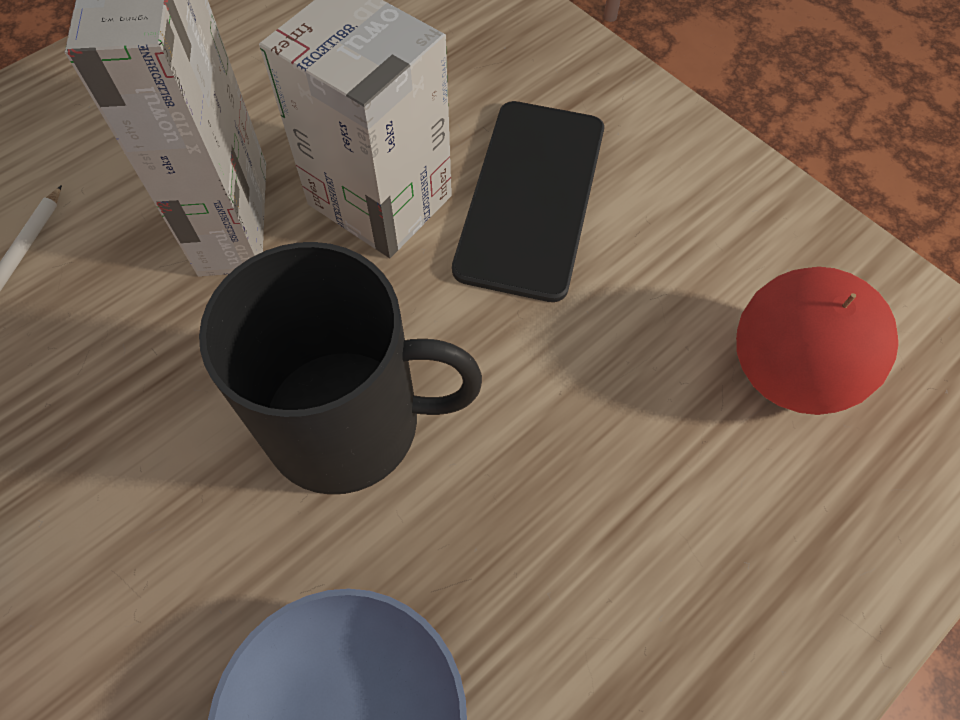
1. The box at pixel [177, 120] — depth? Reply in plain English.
36 cm or so.
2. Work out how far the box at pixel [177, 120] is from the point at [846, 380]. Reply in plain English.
About 35 cm apart.
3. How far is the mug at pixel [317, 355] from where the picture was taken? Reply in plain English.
The camera is 44 cm from the mug at pixel [317, 355].
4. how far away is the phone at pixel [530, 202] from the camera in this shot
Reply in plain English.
It's about 49 cm away.
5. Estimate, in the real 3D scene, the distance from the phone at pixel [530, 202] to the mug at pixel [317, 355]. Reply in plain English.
Approximately 17 cm.
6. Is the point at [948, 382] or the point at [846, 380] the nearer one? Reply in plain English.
Going with the point at [846, 380].
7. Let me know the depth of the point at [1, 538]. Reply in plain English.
Roughly 40 cm from the viewpoint.
